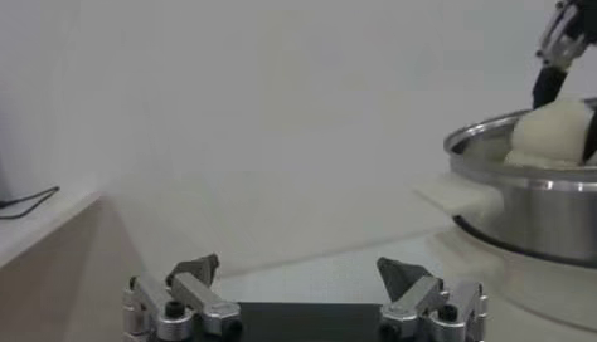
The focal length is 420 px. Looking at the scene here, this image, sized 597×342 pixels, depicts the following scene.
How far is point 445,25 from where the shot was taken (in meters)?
0.66

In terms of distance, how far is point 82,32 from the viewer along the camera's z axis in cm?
64.4

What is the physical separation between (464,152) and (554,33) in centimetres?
14.1

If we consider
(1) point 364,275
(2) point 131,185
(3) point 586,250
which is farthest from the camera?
(2) point 131,185

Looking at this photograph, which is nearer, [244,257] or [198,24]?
[198,24]

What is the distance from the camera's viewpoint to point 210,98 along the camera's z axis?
67.3 centimetres

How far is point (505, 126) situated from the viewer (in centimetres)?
48.9

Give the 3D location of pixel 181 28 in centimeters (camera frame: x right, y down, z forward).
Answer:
(-18.6, -22.7, 64.8)

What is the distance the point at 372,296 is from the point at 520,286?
26.6 centimetres

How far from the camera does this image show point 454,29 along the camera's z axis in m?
0.66

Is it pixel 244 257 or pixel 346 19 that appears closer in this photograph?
pixel 346 19

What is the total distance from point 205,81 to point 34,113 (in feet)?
0.97

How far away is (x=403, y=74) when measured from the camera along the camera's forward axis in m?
0.67

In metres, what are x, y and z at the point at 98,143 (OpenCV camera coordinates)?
(-0.337, -0.046, 0.683)

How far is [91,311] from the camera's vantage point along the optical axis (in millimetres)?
746

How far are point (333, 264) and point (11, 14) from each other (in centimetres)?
65.9

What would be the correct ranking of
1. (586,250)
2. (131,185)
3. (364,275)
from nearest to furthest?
1. (586,250)
2. (364,275)
3. (131,185)

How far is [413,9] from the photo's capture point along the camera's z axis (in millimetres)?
653

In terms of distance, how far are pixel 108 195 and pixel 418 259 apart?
1.724 feet

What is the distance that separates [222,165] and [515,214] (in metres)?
0.48

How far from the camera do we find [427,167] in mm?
710

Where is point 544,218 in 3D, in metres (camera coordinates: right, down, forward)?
(0.182, 0.035, 0.312)

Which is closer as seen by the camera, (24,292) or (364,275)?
(364,275)
